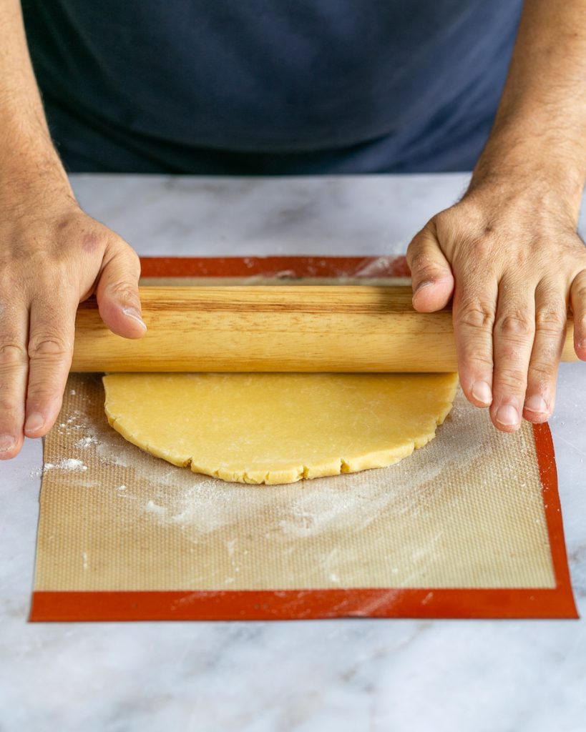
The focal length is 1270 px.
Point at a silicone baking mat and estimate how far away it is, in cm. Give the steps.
Position in the image: (298, 528)
Opposite edges: (41, 510), (562, 528)
Span in pixels = sqrt((562 - 41)**2 + (528 - 510)**2) = 521 px
Actual span ~ 28.9 cm
Depth = focal length * actual span / span in pixels = 1270 * 28.9 / 521 = 70.4 cm
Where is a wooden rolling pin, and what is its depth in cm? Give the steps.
Position in the image: (273, 333)
Opposite edges: (75, 333), (569, 329)
Span in pixels = sqrt((569 - 75)**2 + (333 - 329)**2) = 494 px
Actual span ~ 29.9 cm
Depth = focal length * actual span / span in pixels = 1270 * 29.9 / 494 = 76.9 cm
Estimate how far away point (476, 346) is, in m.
0.736
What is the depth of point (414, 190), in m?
0.969
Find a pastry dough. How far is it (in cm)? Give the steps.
Position in the image: (276, 420)
Opposite edges: (109, 420), (440, 420)
Span in pixels = 440 - 109 = 331 px
Actual span ~ 19.8 cm
Depth = focal length * actual span / span in pixels = 1270 * 19.8 / 331 = 76.0 cm
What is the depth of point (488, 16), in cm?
97.5
